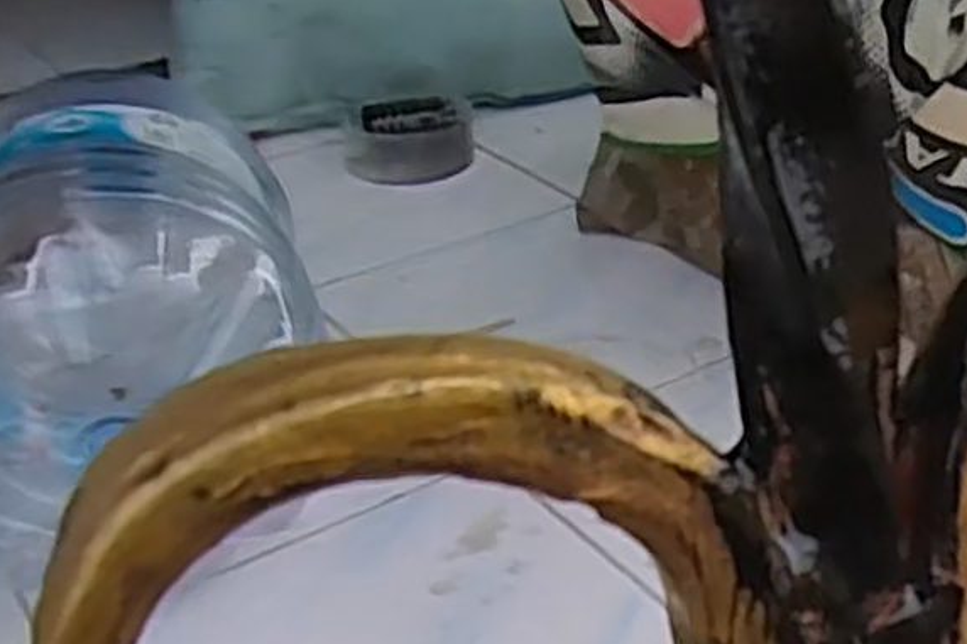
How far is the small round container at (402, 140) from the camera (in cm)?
131.9
